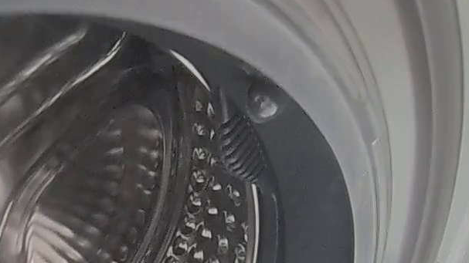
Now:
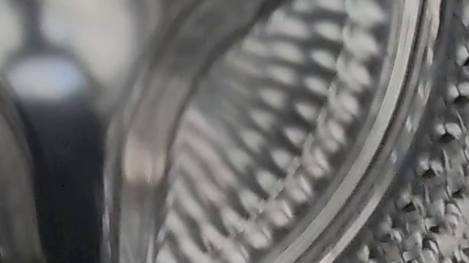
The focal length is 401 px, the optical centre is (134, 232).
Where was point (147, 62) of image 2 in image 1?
[8, 207]
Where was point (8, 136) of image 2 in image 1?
out of view
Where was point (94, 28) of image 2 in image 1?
out of view
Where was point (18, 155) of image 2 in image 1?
out of view
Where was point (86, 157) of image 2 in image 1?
out of view
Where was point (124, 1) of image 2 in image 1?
out of view
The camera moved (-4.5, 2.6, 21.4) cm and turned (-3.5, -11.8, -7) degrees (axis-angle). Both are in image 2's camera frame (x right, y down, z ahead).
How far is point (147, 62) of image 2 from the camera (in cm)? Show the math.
Same point in image 1: (8, 207)
Lens distortion: too large to triangulate
Estimated depth ≈ 17.1 cm
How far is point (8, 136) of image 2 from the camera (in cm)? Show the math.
Same point in image 1: out of view, so can't triangulate
Estimated depth ≈ 17.4 cm
